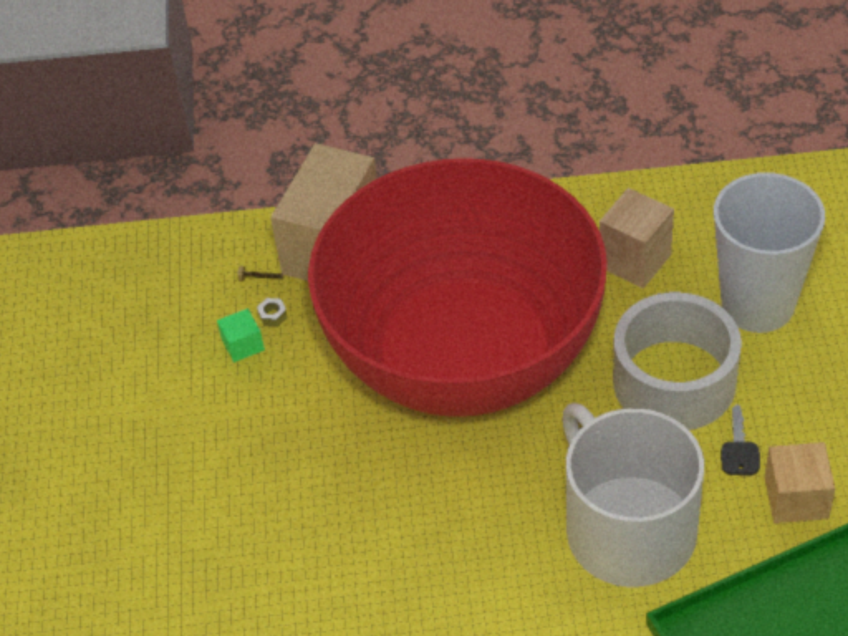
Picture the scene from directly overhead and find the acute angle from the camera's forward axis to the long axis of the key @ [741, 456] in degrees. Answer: 9°
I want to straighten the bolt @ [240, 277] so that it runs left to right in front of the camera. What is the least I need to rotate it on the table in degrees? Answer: 8°
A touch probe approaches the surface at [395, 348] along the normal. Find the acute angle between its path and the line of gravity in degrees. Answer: 0°
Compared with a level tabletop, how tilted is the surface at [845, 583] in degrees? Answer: 0°
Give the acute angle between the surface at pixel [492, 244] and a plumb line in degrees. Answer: 35°
